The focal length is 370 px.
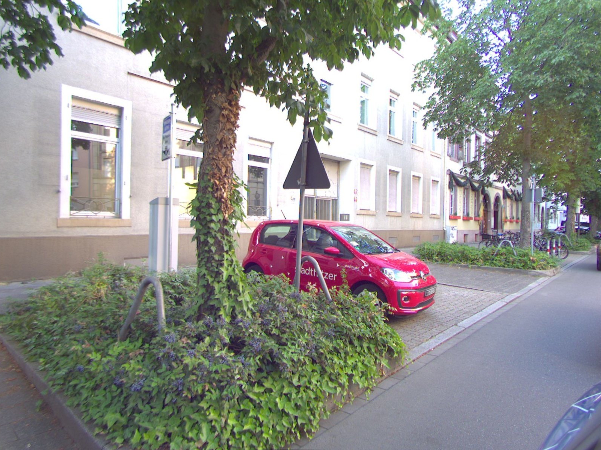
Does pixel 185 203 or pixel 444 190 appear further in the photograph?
pixel 444 190

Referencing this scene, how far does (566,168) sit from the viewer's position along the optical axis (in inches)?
874

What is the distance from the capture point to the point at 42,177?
7.14m

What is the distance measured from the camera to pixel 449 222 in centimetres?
2326

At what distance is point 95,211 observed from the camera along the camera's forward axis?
803 cm

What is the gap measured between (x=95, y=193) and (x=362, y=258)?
6125 millimetres

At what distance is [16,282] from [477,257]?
12.9 meters

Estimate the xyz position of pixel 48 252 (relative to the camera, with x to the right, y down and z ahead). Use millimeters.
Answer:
(-4993, 525, 7193)

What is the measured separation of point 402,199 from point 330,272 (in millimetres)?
13443

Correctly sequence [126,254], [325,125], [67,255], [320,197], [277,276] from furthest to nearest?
[320,197], [126,254], [67,255], [277,276], [325,125]

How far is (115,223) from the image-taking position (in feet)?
26.9

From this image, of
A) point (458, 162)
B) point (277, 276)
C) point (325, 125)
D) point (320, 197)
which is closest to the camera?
point (325, 125)

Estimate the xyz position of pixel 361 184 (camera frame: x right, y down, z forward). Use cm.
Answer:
(262, -167, 1608)

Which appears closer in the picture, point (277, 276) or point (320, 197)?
point (277, 276)

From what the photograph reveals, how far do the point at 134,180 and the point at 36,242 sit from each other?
234 centimetres

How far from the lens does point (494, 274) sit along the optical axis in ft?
35.5

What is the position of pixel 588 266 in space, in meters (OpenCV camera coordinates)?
(10.43, 1.44, 14.00)

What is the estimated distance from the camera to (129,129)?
8394 mm

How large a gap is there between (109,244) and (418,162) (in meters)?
16.1

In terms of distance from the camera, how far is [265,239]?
7.15 m

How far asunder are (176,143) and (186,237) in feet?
15.6

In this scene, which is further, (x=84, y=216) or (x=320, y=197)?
(x=320, y=197)

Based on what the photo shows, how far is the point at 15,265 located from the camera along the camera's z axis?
6767mm
